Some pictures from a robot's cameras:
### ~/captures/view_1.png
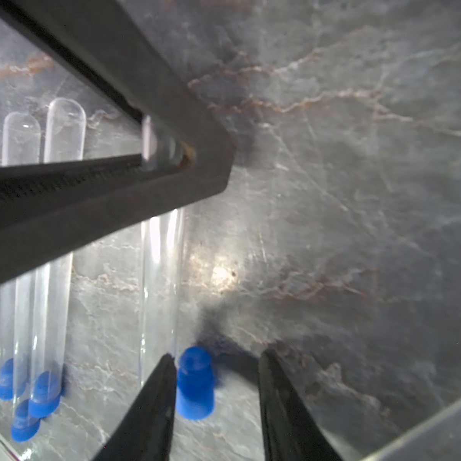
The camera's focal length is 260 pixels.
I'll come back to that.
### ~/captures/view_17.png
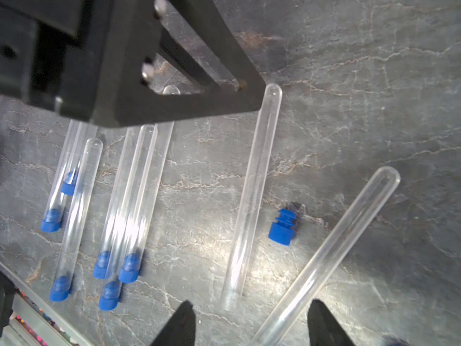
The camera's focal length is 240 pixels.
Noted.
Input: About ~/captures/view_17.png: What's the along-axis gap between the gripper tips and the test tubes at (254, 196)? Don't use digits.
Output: Nine centimetres
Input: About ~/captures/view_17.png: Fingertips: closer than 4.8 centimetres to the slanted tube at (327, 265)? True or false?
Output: False
